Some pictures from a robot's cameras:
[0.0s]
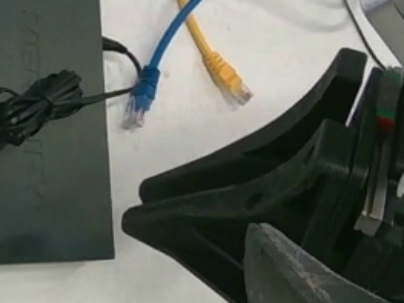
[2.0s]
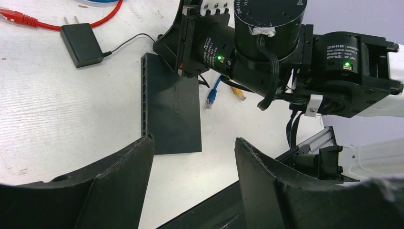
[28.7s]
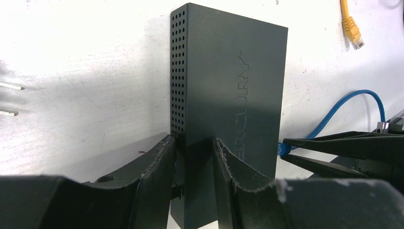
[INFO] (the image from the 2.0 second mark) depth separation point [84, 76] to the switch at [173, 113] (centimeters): 5
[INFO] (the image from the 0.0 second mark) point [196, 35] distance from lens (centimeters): 48
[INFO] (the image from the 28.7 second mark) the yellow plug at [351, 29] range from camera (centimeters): 26
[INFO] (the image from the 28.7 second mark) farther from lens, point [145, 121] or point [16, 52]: point [145, 121]
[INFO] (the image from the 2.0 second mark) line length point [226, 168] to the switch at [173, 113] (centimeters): 17
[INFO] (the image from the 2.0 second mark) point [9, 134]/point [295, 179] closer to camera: point [295, 179]
